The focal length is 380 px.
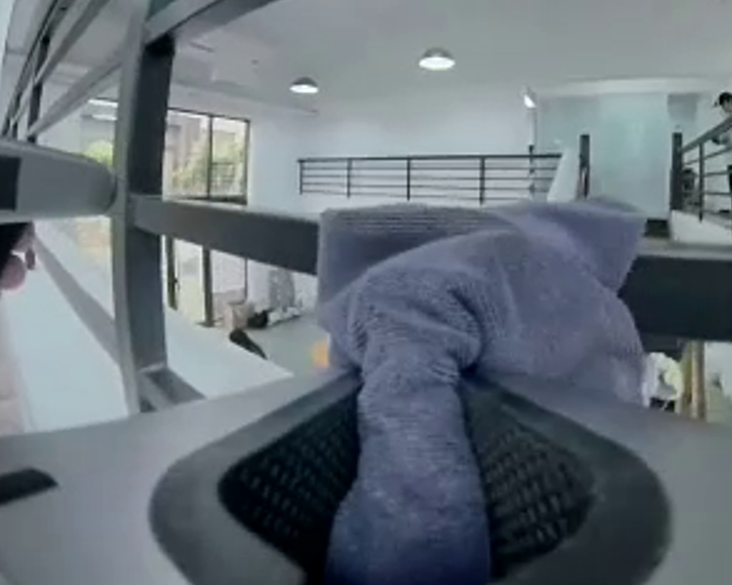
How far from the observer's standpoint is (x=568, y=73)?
503.8 cm

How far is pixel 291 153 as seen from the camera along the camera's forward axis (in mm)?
8978

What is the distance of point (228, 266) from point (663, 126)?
10023 mm

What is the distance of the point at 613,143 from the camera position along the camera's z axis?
6.278 meters

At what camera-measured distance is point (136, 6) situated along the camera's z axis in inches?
11.95

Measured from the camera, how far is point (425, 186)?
7.333 m

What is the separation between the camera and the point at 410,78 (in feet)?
22.708

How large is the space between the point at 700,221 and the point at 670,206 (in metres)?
1.995

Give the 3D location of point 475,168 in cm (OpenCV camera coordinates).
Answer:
(208.3, -228.8, 667.0)

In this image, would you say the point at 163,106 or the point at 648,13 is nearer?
the point at 163,106

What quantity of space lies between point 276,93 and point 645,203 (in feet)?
27.596

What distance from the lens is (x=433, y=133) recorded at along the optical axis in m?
7.166

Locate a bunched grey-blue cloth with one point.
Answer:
(468,301)

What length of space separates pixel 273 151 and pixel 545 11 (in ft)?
22.223

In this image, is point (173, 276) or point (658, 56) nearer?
point (658, 56)

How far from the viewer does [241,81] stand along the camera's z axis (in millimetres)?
5684

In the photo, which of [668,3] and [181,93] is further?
[181,93]

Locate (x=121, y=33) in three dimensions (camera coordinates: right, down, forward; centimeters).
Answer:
(-481.0, -449.1, 541.4)
